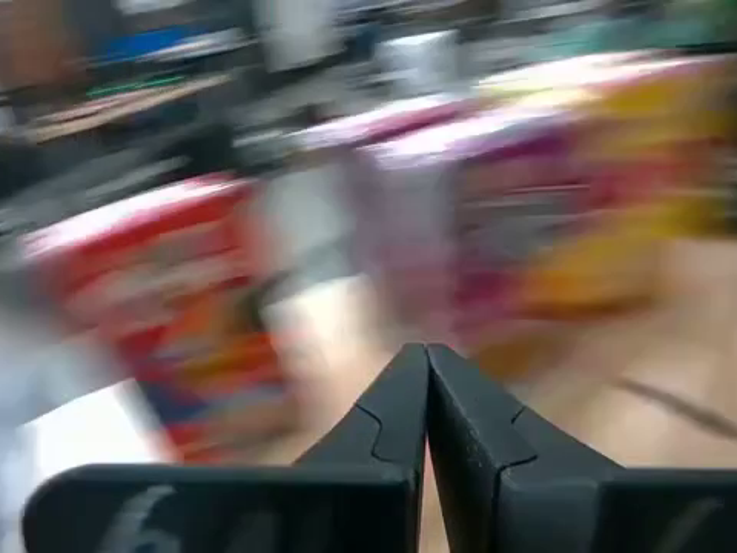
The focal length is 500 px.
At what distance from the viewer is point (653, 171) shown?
0.223 m

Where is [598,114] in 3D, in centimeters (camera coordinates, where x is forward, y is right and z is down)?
(20.1, 9.4, -6.7)

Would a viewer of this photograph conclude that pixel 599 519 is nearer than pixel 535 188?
Yes

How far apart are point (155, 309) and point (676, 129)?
0.237 metres

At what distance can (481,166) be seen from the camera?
0.559 feet

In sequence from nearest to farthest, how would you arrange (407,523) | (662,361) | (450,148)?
(407,523) < (450,148) < (662,361)

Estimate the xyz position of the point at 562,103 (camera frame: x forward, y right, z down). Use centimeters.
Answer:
(19.2, 7.6, -6.7)

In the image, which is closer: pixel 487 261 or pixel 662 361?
pixel 487 261

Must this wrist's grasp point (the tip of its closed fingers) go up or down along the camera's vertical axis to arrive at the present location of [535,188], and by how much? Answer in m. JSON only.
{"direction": "up", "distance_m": 0.053}

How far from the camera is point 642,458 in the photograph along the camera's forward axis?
35.1 centimetres

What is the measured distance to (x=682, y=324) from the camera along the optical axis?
1.519 ft

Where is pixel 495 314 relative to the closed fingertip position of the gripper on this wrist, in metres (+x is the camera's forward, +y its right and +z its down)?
(0.091, 0.038, -0.005)

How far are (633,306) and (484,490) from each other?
20.9cm

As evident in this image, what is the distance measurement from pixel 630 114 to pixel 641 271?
0.250ft

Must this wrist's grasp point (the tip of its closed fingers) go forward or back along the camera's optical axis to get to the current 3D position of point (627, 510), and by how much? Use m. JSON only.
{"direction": "back", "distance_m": 0.074}

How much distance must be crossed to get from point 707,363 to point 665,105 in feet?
0.983

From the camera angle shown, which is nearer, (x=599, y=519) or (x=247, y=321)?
(x=599, y=519)

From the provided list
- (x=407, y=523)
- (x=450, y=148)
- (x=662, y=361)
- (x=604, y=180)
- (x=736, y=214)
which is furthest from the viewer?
(x=736, y=214)

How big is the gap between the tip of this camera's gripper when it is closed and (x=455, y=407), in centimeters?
3.2

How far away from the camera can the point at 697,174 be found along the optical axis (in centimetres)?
23.3

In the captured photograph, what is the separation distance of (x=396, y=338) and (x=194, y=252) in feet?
0.324

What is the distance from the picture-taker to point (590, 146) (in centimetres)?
19.2

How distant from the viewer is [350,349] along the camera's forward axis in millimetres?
290

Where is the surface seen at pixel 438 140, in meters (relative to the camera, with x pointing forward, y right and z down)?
(0.184, 0.026, -0.050)

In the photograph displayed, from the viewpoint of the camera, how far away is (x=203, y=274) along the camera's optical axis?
19.9cm

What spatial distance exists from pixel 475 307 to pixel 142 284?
129 millimetres

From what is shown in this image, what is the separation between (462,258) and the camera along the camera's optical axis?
0.185 m
